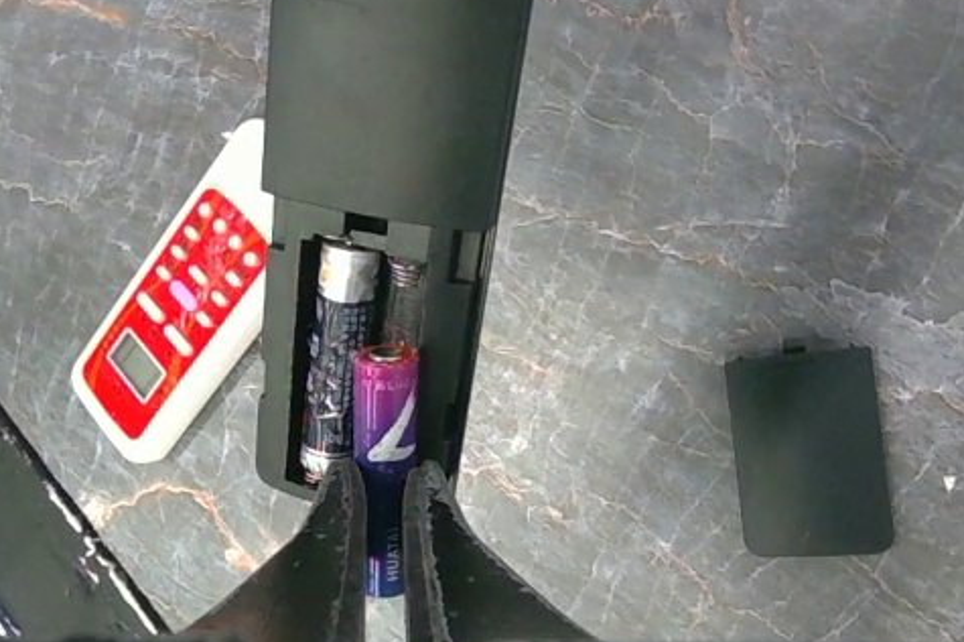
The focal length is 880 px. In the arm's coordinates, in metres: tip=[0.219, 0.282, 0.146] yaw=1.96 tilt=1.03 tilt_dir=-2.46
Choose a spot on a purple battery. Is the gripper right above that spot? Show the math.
Purple battery: pixel (388, 364)
Spot straight below the gripper: (587, 463)
Error right in the picture ≈ 0.006 m, ignoring height (the point only appears left of the landing spot because of the viewpoint)
Error up in the picture ≈ 0.018 m
Picture right, in the arm's axes = (cos(yaw), sin(yaw)) = (cos(1.96), sin(1.96)) = (-0.379, 0.925)
Picture up, in the arm's axes = (-sin(yaw), cos(yaw)) = (-0.925, -0.379)
Move = error right * picture right + error up * picture up = 0.006 * (-0.379, 0.925) + 0.018 * (-0.925, -0.379) = (-0.019, -0.001) m
New position = tip + move = (0.219, 0.282) + (-0.019, -0.001) = (0.200, 0.281) m
Length of the move = sqrt((-0.019)^2 + (-0.001)^2) = 0.019 m
Lined up (within 0.02 m)? 0.019 < 0.02, so yes
